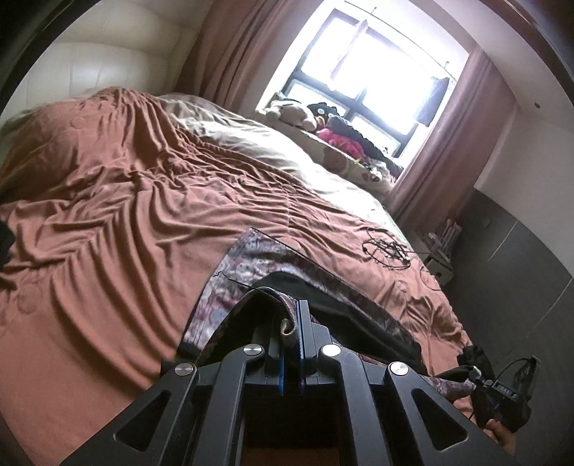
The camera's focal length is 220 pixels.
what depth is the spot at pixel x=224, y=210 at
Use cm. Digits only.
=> 50
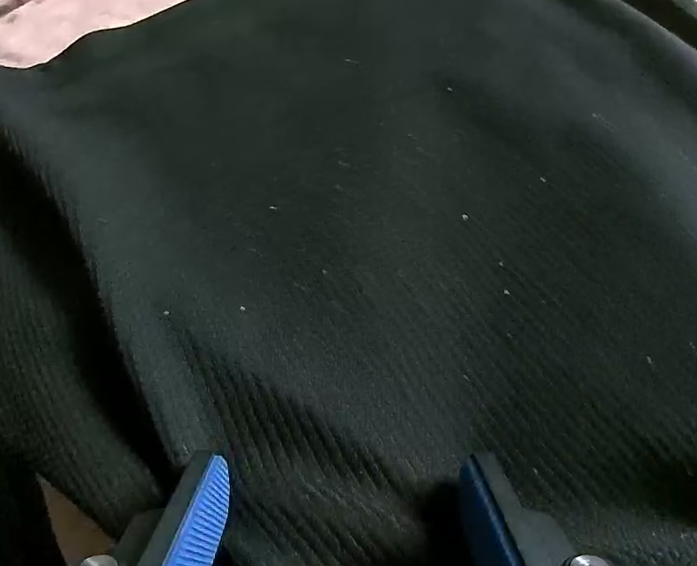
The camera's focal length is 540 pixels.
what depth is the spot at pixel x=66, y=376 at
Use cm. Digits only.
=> 12
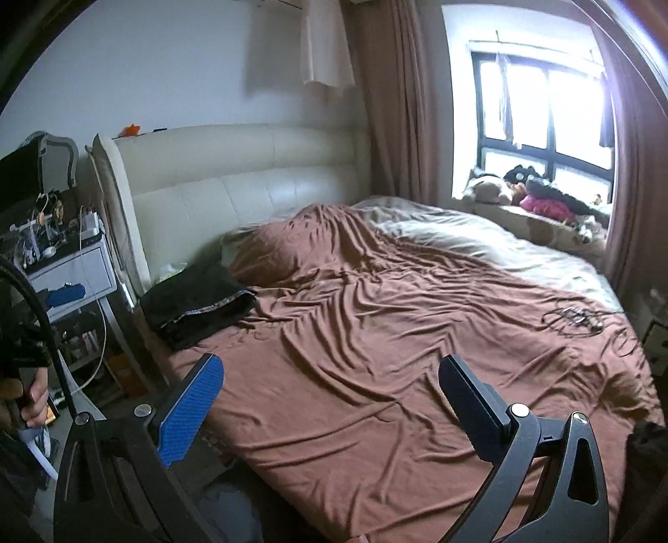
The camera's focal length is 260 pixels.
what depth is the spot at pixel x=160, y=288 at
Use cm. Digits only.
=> 65
